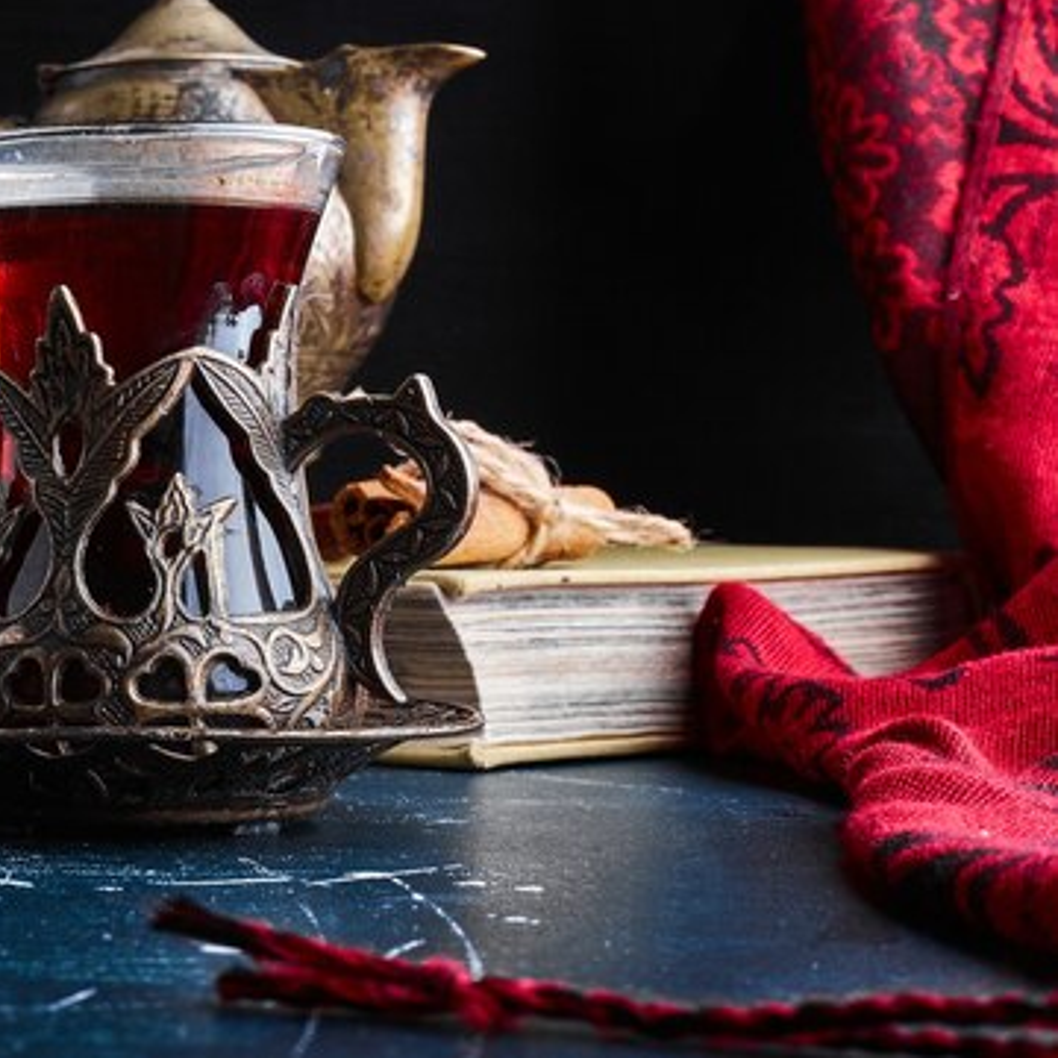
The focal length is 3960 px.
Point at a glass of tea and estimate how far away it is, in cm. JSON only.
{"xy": [160, 436], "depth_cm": 61.0}
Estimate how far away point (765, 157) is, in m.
0.95
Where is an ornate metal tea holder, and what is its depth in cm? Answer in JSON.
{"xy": [183, 648], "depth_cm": 60.2}
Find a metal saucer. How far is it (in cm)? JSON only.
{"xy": [127, 762], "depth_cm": 59.9}
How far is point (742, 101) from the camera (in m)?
0.95
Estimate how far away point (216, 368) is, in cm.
61.1
